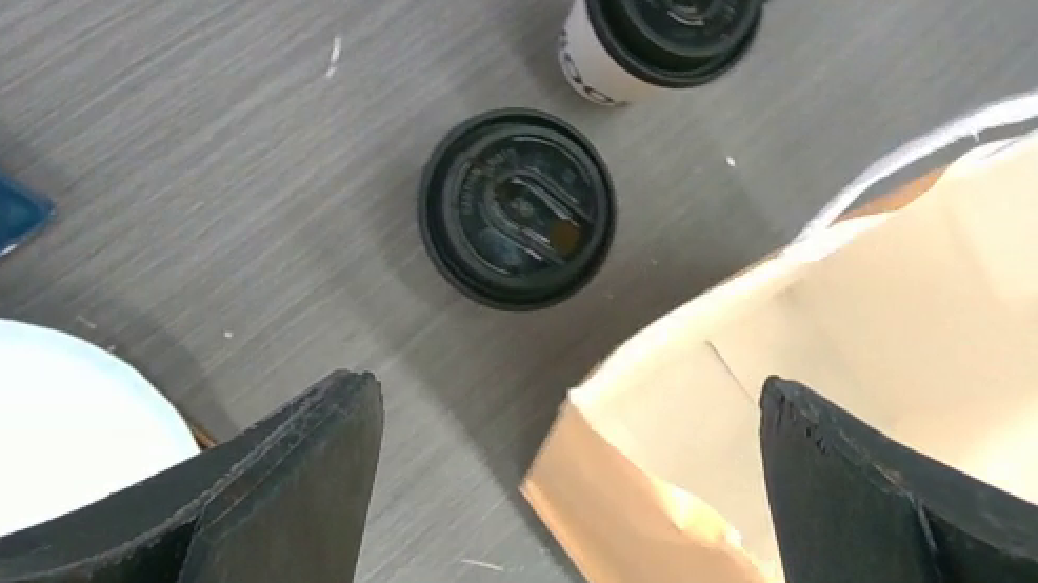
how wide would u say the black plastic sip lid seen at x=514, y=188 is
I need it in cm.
My estimate is 8.3 centimeters.

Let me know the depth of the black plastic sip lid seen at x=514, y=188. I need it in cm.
The black plastic sip lid seen at x=514, y=188 sits about 35.4 centimeters away.

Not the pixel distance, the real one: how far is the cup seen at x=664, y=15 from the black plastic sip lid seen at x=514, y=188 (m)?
Estimated: 0.107 meters.

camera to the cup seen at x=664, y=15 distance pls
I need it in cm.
Somewhere near 37.5 centimeters.

